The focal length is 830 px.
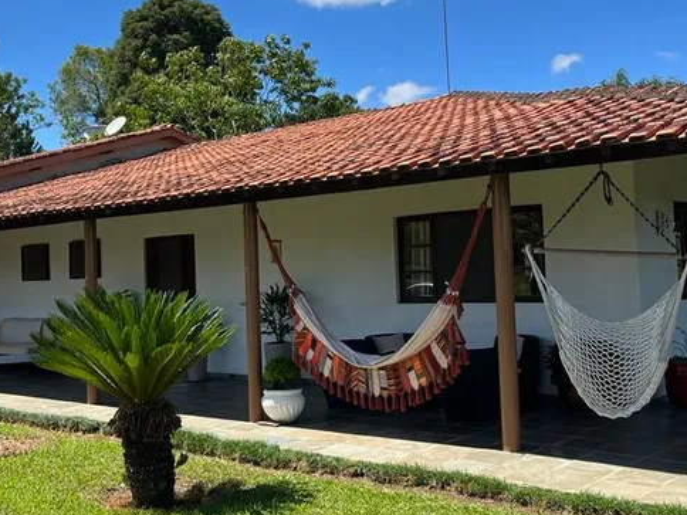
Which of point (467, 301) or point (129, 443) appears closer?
point (129, 443)

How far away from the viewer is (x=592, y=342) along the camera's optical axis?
275 inches

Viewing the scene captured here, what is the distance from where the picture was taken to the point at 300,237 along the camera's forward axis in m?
11.4

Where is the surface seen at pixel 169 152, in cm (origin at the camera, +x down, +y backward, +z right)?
(-229, -1782, -379)

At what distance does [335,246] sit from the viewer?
11.0 m

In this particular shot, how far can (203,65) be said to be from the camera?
39.0m

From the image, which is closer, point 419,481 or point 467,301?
point 419,481

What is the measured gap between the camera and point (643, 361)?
271 inches

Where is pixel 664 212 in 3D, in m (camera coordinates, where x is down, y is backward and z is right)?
(-0.50, -9.30, 3.44)

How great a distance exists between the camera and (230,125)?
28175mm

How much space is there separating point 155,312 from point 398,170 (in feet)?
7.69

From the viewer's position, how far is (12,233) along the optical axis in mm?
15384

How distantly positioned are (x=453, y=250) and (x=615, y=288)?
73.1 inches

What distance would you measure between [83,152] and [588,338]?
13435mm

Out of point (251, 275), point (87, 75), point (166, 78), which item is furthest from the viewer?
point (87, 75)

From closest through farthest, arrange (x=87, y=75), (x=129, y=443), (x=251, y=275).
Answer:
(x=129, y=443) < (x=251, y=275) < (x=87, y=75)

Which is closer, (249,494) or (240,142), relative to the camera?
(249,494)

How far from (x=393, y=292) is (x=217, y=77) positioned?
2131 centimetres

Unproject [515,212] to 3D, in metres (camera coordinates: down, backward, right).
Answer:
(-0.52, -9.64, 1.94)

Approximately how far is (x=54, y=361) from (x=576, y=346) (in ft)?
13.5

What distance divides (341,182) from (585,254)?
322 cm

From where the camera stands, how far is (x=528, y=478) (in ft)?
20.0

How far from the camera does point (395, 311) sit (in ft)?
34.3
